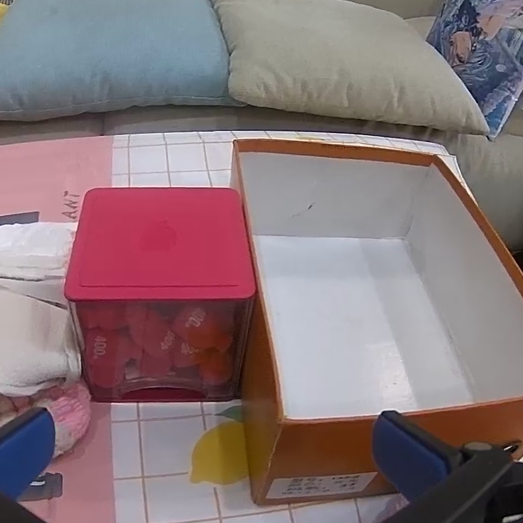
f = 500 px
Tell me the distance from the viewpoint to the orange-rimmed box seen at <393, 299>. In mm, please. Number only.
474
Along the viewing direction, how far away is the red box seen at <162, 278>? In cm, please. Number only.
31.0
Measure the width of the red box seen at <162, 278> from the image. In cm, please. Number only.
11.6
